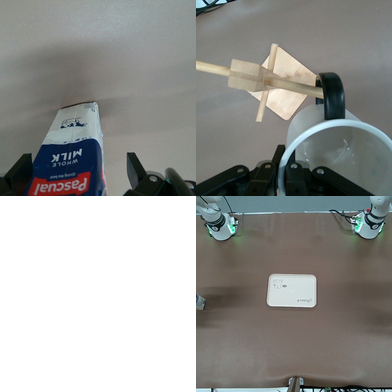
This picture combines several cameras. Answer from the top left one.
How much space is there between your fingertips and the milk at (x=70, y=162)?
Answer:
Looks like 2.8 centimeters.
